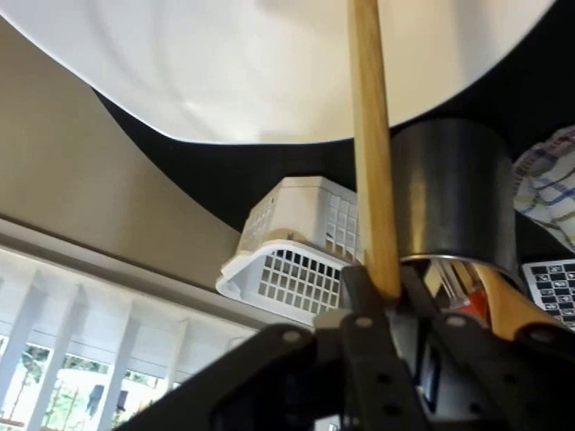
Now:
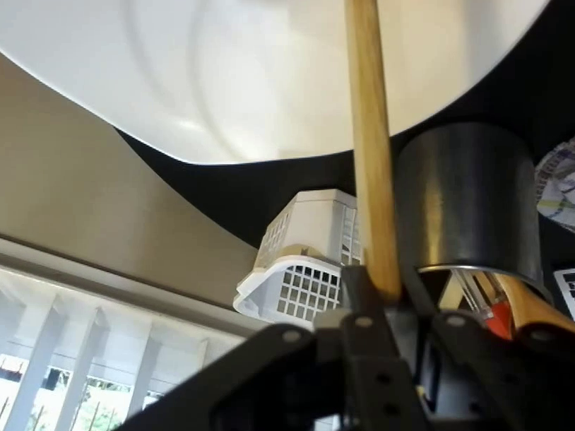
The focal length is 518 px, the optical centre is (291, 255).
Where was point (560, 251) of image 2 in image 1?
[530, 245]
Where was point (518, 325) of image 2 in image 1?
[495, 315]
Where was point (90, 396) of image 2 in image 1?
[69, 375]
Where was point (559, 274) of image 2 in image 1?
[527, 267]
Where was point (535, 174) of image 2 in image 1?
[512, 171]
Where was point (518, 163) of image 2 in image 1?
[498, 160]
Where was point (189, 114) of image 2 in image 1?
[193, 99]
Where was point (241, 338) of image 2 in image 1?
[222, 320]
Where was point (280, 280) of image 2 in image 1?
[262, 264]
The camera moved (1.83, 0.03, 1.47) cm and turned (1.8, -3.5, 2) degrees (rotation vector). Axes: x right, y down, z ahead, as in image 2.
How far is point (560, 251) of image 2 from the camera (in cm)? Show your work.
Same point in image 1: (530, 245)
Lens distortion: small
Corrected for the turn = (530, 245) rotated by (-1.8, 3.5, -2) degrees = (569, 252)
Parallax in x = 569 − 560 = 9 px, too small to triangulate
Depth by eye ≈ 62.2 cm
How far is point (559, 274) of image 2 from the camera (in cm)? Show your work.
Same point in image 1: (527, 267)
Lens distortion: small
Corrected for the turn = (527, 267) rotated by (-1.8, 3.5, -2) degrees = (567, 275)
Parallax in x = 567 − 559 = 8 px, too small to triangulate
Depth by eye ≈ 65.8 cm
